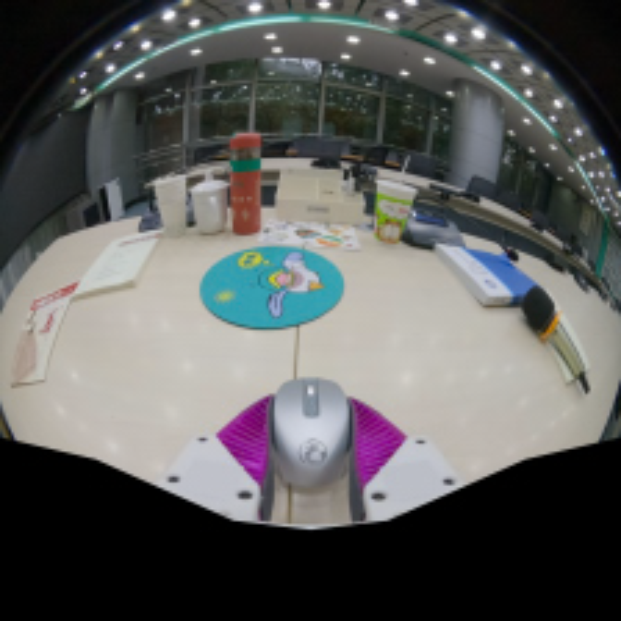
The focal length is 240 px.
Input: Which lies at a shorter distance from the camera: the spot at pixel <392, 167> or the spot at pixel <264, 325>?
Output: the spot at pixel <264, 325>
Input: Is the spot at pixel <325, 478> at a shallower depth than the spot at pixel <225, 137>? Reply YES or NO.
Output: YES
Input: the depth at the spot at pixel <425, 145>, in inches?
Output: approx. 163.1 in
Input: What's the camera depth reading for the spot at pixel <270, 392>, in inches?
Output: approx. 8.8 in
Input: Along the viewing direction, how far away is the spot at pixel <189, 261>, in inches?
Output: approx. 15.8 in
